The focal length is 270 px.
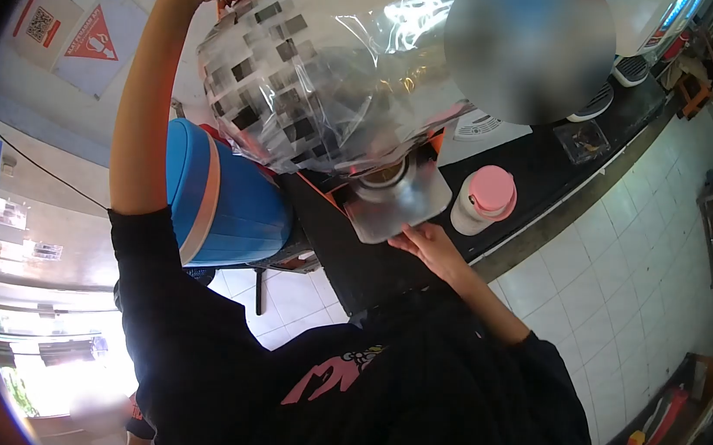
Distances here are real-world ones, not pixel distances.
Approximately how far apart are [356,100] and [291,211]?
74.6 cm

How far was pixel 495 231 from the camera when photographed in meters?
0.589

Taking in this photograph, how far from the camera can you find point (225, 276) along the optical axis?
5.361 feet

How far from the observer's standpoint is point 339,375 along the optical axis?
0.710ft

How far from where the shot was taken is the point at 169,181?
0.397 m

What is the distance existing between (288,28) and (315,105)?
46 millimetres

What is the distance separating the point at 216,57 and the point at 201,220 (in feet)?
1.359

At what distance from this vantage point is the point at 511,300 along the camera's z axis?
1242 millimetres

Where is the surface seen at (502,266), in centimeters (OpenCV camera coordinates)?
(78.1, 25.1, 127.3)

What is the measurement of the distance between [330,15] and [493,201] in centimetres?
35.4

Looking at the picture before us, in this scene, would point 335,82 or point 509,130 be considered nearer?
point 335,82

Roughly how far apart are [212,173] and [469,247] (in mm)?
580

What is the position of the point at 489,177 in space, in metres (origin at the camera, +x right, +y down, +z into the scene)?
(0.200, -0.067, 0.361)

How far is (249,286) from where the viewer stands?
5.183ft

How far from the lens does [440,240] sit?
1.317 feet

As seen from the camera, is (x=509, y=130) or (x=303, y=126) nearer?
(x=303, y=126)

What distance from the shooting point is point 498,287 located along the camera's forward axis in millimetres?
1278

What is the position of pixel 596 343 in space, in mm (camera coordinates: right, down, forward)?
(1516, 829, 1043)

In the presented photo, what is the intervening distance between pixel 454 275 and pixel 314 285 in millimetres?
1241

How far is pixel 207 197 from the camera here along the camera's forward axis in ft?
1.509
